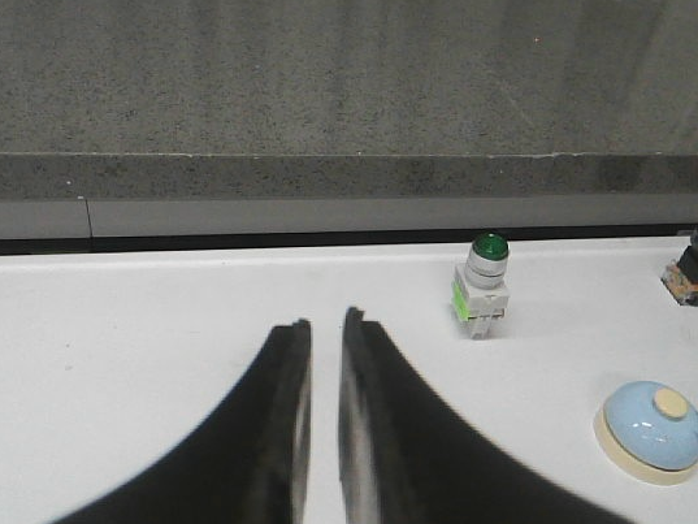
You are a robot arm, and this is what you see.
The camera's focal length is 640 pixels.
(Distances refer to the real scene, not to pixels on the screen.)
How long would a straight line from the spot at pixel (445, 81) to the spot at pixel (187, 208) be? No need to be exact. Use a full sentence. Answer: The distance of the spot at pixel (445, 81) from the spot at pixel (187, 208) is about 11 inches.
How long would a straight line from the spot at pixel (603, 195) to the spot at pixel (44, 362) be? No need to be exact. Use a full sentence. Answer: The distance of the spot at pixel (603, 195) from the spot at pixel (44, 362) is about 18 inches.
How long would a straight line from the spot at pixel (61, 418) to the spot at pixel (146, 324) be? No need to be exact. Use a full sentence. Answer: The distance of the spot at pixel (61, 418) from the spot at pixel (146, 324) is about 3 inches.
In this image, which is closer: the spot at pixel (146, 324) or the spot at pixel (445, 81)? Use a full sentence. Answer: In the comparison between the spot at pixel (146, 324) and the spot at pixel (445, 81), the closer to the camera is the spot at pixel (146, 324).
From the camera's point of view, is the spot at pixel (603, 195) or the spot at pixel (61, 418) farther away? Use a full sentence. Answer: Between the spot at pixel (603, 195) and the spot at pixel (61, 418), the one that lies farther from the camera is the spot at pixel (603, 195).
Does the spot at pixel (44, 362) fall at a range of less than 20 inches from the camera? Yes or no? Answer: yes
Identify whichever of the spot at pixel (187, 208) and the spot at pixel (20, 446) lies farther from the camera. Use a full sentence. Answer: As for the spot at pixel (187, 208) and the spot at pixel (20, 446), the farther away is the spot at pixel (187, 208).
